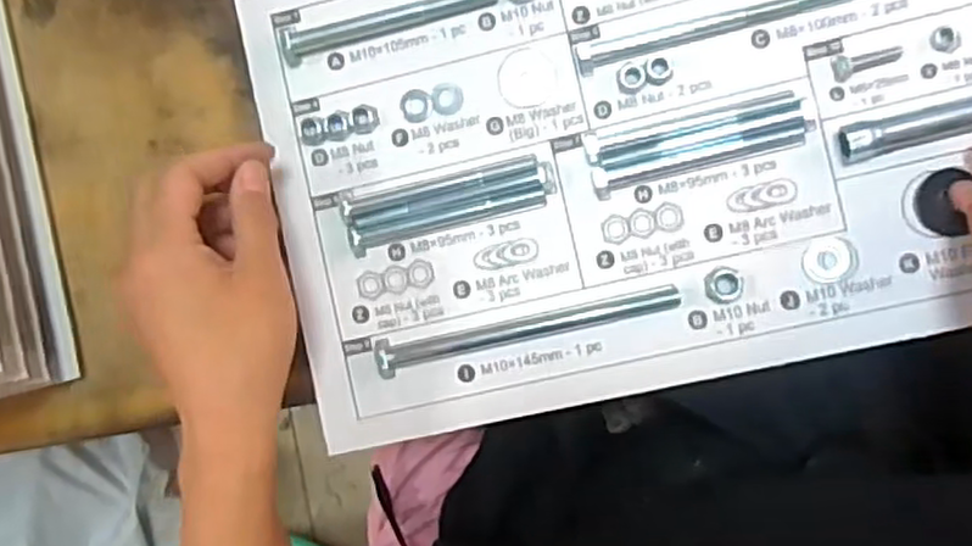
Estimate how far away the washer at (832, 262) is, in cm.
39.6
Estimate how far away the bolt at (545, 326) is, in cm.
41.1
